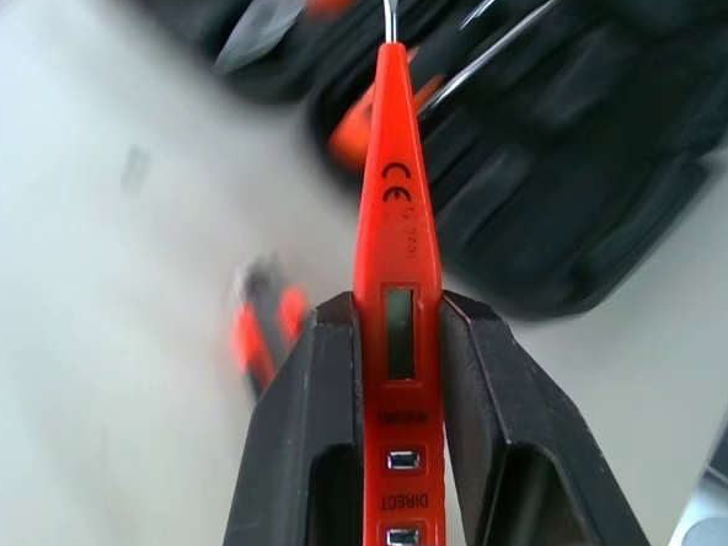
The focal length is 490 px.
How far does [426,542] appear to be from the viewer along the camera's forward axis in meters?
0.09

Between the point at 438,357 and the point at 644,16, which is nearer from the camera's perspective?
the point at 438,357

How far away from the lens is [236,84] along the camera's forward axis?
21.4cm

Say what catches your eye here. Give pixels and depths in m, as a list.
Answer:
- slim orange tester screwdriver [396, 269]: 0.089 m

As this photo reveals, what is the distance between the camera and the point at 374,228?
0.299 feet

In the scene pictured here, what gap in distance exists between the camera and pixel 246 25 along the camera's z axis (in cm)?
22.0

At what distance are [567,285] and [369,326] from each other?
0.419 feet

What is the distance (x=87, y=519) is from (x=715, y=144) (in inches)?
11.47

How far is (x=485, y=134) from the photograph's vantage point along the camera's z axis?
217 millimetres

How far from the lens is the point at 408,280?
0.09 metres

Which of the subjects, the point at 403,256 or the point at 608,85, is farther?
the point at 608,85

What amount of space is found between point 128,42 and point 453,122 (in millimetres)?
162

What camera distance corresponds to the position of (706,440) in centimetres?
19.1

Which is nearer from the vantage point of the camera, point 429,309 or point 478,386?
point 478,386

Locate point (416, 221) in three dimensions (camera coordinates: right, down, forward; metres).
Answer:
(0.010, -0.009, 0.091)

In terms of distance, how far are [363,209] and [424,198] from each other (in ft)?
0.04

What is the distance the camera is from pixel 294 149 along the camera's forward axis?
0.734 feet

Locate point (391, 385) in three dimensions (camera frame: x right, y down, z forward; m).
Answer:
(0.005, 0.021, 0.088)
